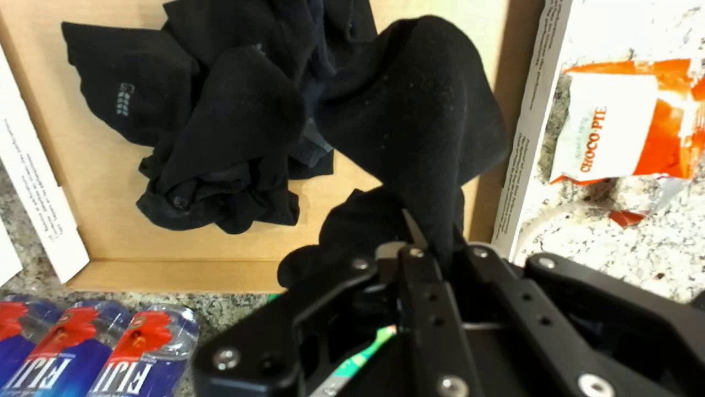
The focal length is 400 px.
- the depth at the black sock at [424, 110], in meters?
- about 0.137 m
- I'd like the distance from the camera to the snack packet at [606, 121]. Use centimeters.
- about 28.7 cm
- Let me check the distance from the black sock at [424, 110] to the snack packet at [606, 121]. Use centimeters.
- about 21.7 cm
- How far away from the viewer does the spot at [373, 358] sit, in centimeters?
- about 8.9 cm
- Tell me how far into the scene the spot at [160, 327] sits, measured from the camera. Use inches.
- about 15.5 in
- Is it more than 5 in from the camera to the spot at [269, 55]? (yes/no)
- yes
